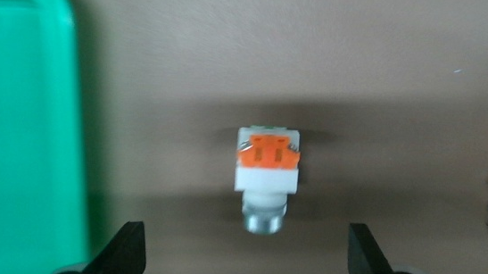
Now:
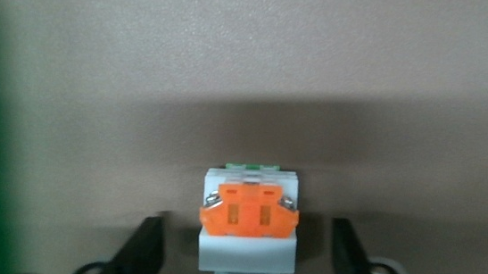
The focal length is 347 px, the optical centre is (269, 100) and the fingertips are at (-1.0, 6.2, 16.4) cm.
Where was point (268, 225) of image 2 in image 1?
[280, 161]
